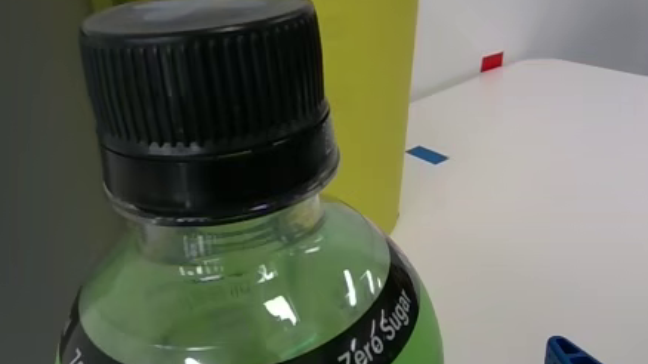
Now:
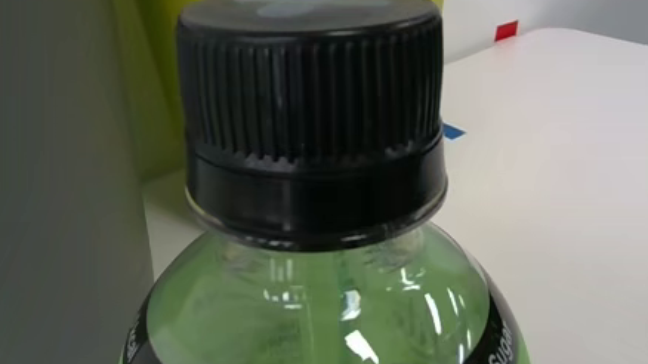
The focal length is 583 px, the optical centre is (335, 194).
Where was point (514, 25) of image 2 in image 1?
[499, 57]
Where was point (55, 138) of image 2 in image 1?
[37, 158]
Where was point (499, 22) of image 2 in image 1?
[484, 54]
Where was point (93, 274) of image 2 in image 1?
[75, 291]
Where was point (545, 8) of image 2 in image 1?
[528, 39]
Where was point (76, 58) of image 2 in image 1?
[58, 83]
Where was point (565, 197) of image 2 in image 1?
[543, 219]
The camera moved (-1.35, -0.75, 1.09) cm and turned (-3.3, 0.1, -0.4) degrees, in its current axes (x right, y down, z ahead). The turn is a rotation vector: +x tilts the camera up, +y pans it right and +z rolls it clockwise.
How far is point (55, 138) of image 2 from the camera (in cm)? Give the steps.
Same point in image 1: (37, 158)
Lens distortion: small
Corrected for the turn = (37, 158) rotated by (3.3, -0.1, 0.4) degrees = (34, 122)
Shift in x = 34 - 55 = -21 px
Pixels from centre = 34 - 335 = -301 px
Depth = (focal length × move right - pixels from centre × move ahead) / shift = (583 × (-1.35) - (-301) × 1.09) / (-21) = (-787.05 - (-328.09)) / (-21) = -458.96 / (-21) = 21.9 cm
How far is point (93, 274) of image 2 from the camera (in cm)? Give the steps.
Same point in image 1: (75, 291)
Lens distortion: small
Corrected for the turn = (75, 291) rotated by (3.3, -0.1, 0.4) degrees = (75, 255)
Shift in y = 255 - 274 = -19 px
Pixels from centre = 255 - 194 = 61 px
Depth = (focal length × move down - pixels from centre × move ahead) / shift = (583 × (-0.75) - 61 × 1.09) / (-19) = (-437.25 - 66.49) / (-19) = -503.74 / (-19) = 26.5 cm
